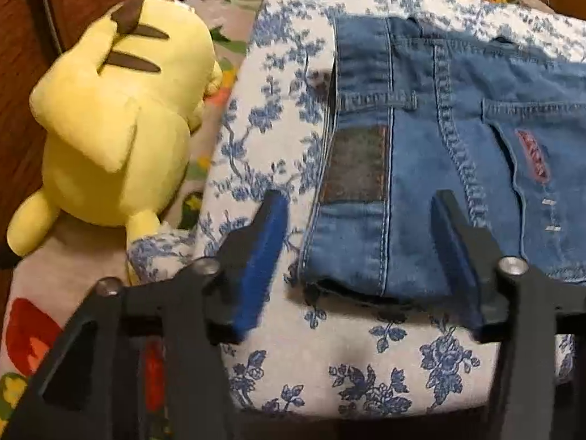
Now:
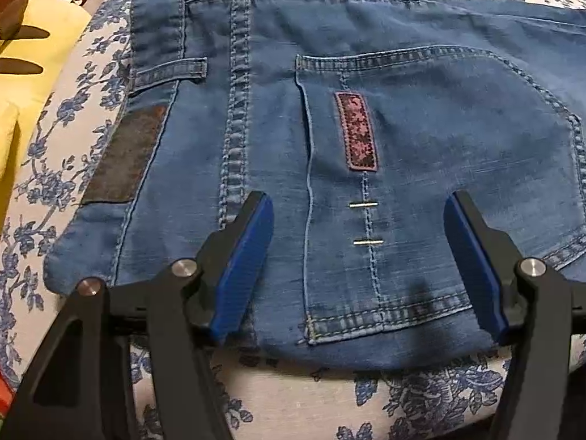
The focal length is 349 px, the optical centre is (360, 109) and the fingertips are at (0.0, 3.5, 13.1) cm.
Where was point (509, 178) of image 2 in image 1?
out of view
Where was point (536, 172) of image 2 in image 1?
out of view
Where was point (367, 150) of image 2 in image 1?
[542, 169]
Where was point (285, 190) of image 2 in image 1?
[502, 192]
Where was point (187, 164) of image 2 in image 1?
[430, 173]
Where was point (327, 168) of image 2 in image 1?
[525, 179]
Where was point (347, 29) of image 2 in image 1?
[512, 82]
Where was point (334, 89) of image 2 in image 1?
[512, 127]
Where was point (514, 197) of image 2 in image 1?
out of view
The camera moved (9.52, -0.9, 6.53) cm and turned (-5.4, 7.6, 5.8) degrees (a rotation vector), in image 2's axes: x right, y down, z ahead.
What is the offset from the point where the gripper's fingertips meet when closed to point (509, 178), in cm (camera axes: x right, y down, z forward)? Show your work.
Match in image 1: out of view, so can't triangulate
Estimated depth ≈ 15.8 cm
Right of the camera ≈ 7.3 cm
Down from the camera ≈ 3.4 cm
Offset = (right, down, depth) - fingertips = (7.3, 3.4, 15.8) - (0.0, 3.5, 13.1) = (7.3, -0.1, 2.7) cm
Would closing now pinch that exact spot? no
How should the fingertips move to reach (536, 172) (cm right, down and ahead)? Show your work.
Match in image 1: out of view, so can't triangulate
Estimated depth ≈ 16.0 cm
Right of the camera ≈ 9.0 cm
Down from the camera ≈ 3.2 cm
Offset = (right, down, depth) - fingertips = (9.0, 3.2, 16.0) - (0.0, 3.5, 13.1) = (9.0, -0.3, 2.9) cm
Would closing now pinch that exact spot? no
